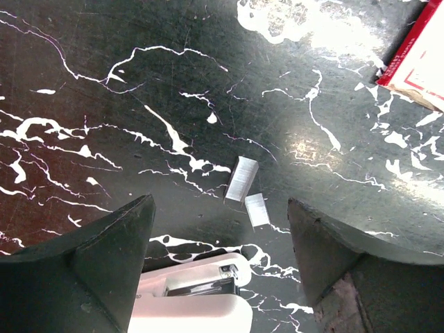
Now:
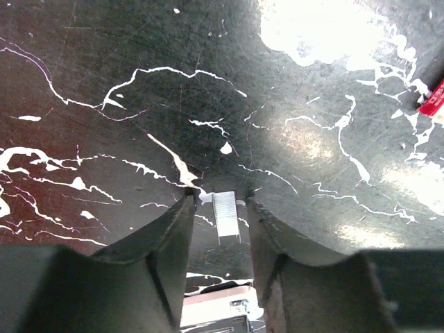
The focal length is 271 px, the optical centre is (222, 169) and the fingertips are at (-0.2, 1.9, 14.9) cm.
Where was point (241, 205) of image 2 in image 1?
[226, 172]
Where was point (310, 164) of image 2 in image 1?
[286, 133]
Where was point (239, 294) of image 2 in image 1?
[228, 259]
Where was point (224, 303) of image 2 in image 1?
[214, 268]
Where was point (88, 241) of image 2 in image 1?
[92, 207]
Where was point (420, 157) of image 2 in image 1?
[383, 126]
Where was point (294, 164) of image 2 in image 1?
[272, 132]
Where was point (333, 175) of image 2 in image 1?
[307, 143]
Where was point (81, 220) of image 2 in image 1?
[87, 187]
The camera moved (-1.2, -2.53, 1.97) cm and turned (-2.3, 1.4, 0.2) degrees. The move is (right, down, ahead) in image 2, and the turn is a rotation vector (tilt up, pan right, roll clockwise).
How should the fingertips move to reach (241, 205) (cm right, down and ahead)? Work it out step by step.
In image 1: (226, 172)
Lens distortion: small
With the camera's turn undone = (226, 172) rotated by (2.3, -1.4, -0.2) degrees = (219, 161)
Shift in y = 161 - 205 = -44 px
Pixels from centre = 161 - 169 = -8 px
Depth = (focal length * move down - pixels from centre * move ahead) / shift = (271 * (-2.53) - (-8) * 1.97) / (-44) = (-685.63 - (-15.76)) / (-44) = -669.87 / (-44) = 15.2 cm
Right of the camera = (x - centre x) * depth / focal length = (241 - 222) * 15.2 / 271 = 1.1 cm
Down from the camera = (y - centre y) * depth / focal length = (205 - 169) * 15.2 / 271 = 2.0 cm
From the fingertips = (right, down, depth) - fingertips = (1.1, 2.0, 15.2) - (-0.2, 1.9, 14.9) = (1.3, 0.1, 0.3) cm
If I closed now, would that point be between the fingertips? yes
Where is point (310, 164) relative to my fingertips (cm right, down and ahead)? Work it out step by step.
In image 1: (286, 133)
Lens distortion: small
With the camera's turn undone = (286, 133) rotated by (2.3, -1.4, -0.2) degrees = (279, 122)
Shift in y = 122 - 164 = -42 px
Pixels from centre = 122 - 169 = -47 px
Depth = (focal length * move down - pixels from centre * move ahead) / shift = (271 * (-2.53) - (-47) * 1.97) / (-42) = (-685.63 - (-92.59)) / (-42) = -593.04 / (-42) = 14.1 cm
Right of the camera = (x - centre x) * depth / focal length = (310 - 222) * 14.1 / 271 = 4.6 cm
Down from the camera = (y - centre y) * depth / focal length = (164 - 169) * 14.1 / 271 = -0.3 cm
From the fingertips = (right, down, depth) - fingertips = (4.6, -0.3, 14.1) - (-0.2, 1.9, 14.9) = (4.8, -2.2, -0.8) cm
If I closed now, would that point be between the fingertips? no
